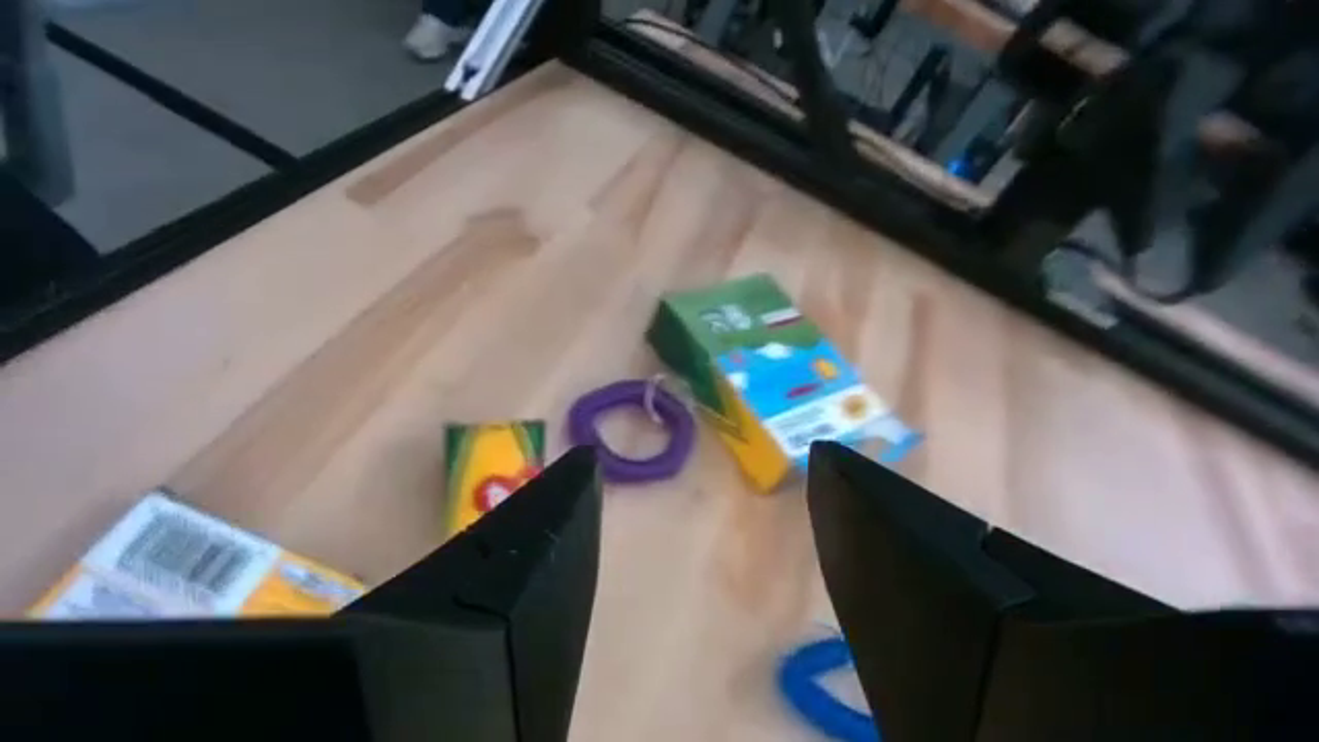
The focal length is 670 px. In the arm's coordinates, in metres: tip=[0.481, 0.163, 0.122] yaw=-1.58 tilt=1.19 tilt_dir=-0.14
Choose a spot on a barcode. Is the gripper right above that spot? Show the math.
Barcode: pixel (180, 557)
Going straight down, the gripper lands at: (553, 740)
Gap right in the picture ≈ -0.110 m
Gap up in the picture ≈ 0.030 m
Picture right, in the arm's axes = (cos(yaw), sin(yaw)) = (cos(-1.58), sin(-1.58)) = (-0.009, -1.000)
Picture up, in the arm's axes = (-sin(yaw), cos(yaw)) = (1.000, -0.009)
Move = gap right × picture right + gap up × picture up = -0.110 × (-0.009, -1.000) + 0.030 × (1.000, -0.009) = (0.031, 0.110) m
Goal = tip + move = (0.481, 0.163) + (0.031, 0.110) = (0.512, 0.273) m
Distance to move = √(0.031² + 0.110²) = 0.114 m
Lined up (within 0.02 m)? 0.114 ≥ 0.02, so no
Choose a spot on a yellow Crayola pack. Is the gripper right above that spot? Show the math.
Yellow Crayola pack: pixel (780, 392)
Going straight down, the gripper lands at: (553, 740)
Gap right in the picture ≈ 0.078 m
Gap up in the picture ≈ 0.137 m
Picture right, in the arm's axes = (cos(yaw), sin(yaw)) = (cos(-1.58), sin(-1.58)) = (-0.009, -1.000)
Picture up, in the arm's axes = (-sin(yaw), cos(yaw)) = (1.000, -0.009)
Move = gap right × picture right + gap up × picture up = 0.078 × (-0.009, -1.000) + 0.137 × (1.000, -0.009) = (0.136, -0.079) m
Goal = tip + move = (0.481, 0.163) + (0.136, -0.079) = (0.617, 0.084) m
Distance to move = √(0.136² + (-0.079)²) = 0.157 m
Lined up (within 0.02 m)? 0.157 ≥ 0.02, so no
